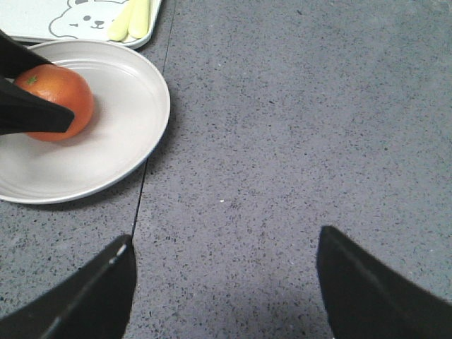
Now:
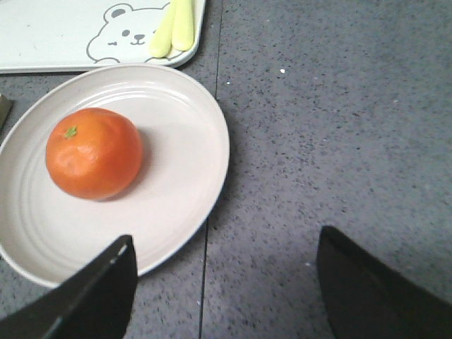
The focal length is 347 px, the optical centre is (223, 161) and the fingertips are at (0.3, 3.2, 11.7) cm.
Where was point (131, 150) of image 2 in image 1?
[84, 102]
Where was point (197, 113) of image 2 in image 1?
[145, 86]
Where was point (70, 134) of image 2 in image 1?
[31, 80]
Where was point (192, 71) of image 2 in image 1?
[144, 55]
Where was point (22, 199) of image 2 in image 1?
out of view
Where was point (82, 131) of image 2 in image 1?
[43, 79]
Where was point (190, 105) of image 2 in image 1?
[139, 80]
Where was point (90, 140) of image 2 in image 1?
[49, 86]
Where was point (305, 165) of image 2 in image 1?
[229, 134]
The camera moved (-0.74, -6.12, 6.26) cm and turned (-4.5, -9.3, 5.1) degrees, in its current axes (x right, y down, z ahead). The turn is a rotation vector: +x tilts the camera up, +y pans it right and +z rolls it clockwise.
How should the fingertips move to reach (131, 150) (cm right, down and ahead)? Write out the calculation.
Match in image 1: (84, 102)
Lens distortion: small
Corrected for the turn = (84, 102) rotated by (4.5, 9.3, -5.1) degrees = (139, 87)
Parallax in y = 87 - 150 = -63 px
Pixels from centre = 87 - 161 = -74 px
Depth = (focal length · move down - pixels from centre · move ahead) / parallax = (347 · (-6.12) - (-74) · 6.26) / (-63) = (-2123.64 - (-463.24)) / (-63) = -1660.4 / (-63) = 26.4 cm
Right of the camera = (x - centre x) · depth / focal length = (131 - 223) · 26.4 / 347 = -7.0 cm
Down from the camera = (y - centre y) · depth / focal length = (150 - 161) · 26.4 / 347 = -0.8 cm
From the fingertips = (right, down, depth) - fingertips = (-7.0, -0.8, 26.4) - (0.3, 3.2, 11.7) = (-7.3, -4.0, 14.7) cm
Between the fingers? no
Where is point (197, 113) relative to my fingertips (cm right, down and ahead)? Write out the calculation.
Match in image 1: (145, 86)
Lens distortion: small
Corrected for the turn = (145, 86) rotated by (4.5, 9.3, -5.1) degrees = (194, 64)
Parallax in y = 64 - 113 = -49 px
Pixels from centre = 64 - 161 = -97 px
Depth = (focal length · move down - pixels from centre · move ahead) / parallax = (347 · (-6.12) - (-97) · 6.26) / (-49) = (-2123.64 - (-607.22)) / (-49) = -1516.42 / (-49) = 30.9 cm
Right of the camera = (x - centre x) · depth / focal length = (197 - 223) · 30.9 / 347 = -2.3 cm
Down from the camera = (y - centre y) · depth / focal length = (113 - 161) · 30.9 / 347 = -4.3 cm
From the fingertips = (right, down, depth) - fingertips = (-2.3, -4.3, 30.9) - (0.3, 3.2, 11.7) = (-2.6, -7.5, 19.2) cm
Between the fingers? no
